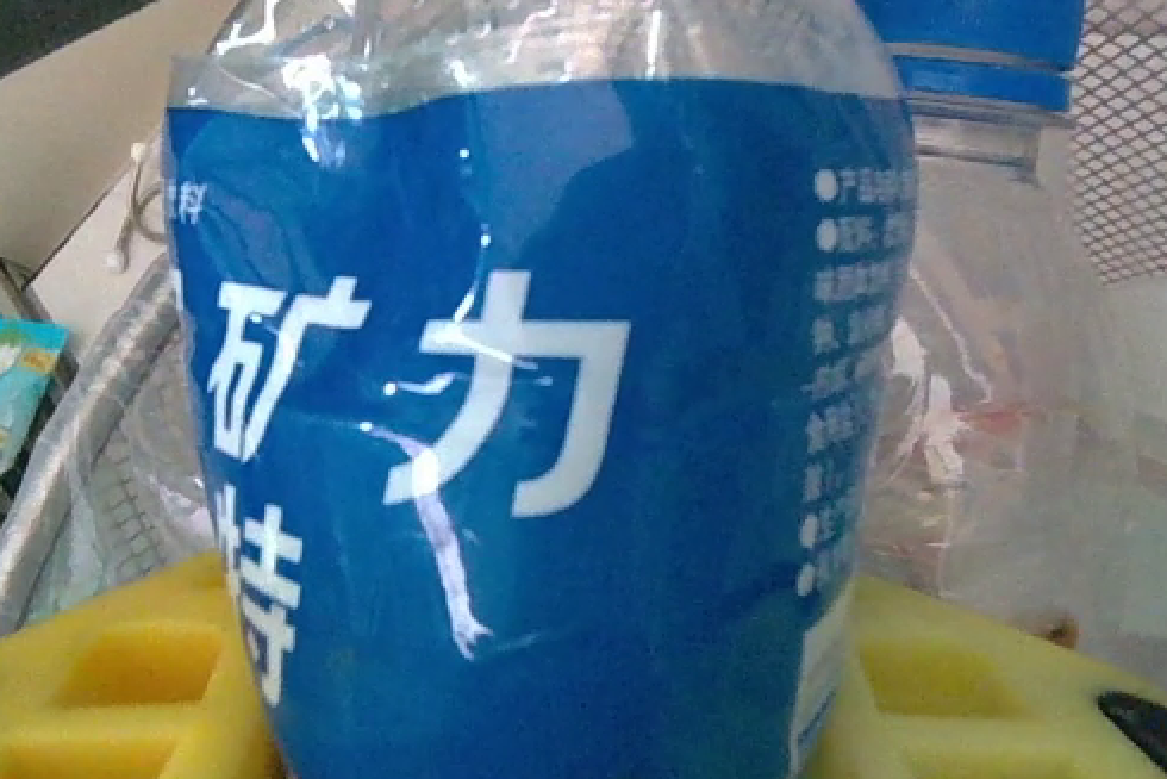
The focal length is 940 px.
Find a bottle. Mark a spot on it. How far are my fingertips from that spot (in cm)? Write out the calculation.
Where the fingertips would meet: at (540, 587), depth ≈ 9.4 cm
Bottle: at (544, 179), depth ≈ 5.0 cm
Forward = object depth − fingertip depth = 5.0 − 9.4 = -4.4 cm
Right of the fingertips ≈ 0.0 cm
Down from the fingertips ≈ -3.7 cm
Total distance = √(forward² + right² + down²) = √((-4.4)² + 0.0² + (-3.7)²) = 5.7 cm
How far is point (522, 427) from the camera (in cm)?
4.9
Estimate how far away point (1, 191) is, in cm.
62.7
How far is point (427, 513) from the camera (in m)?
0.05
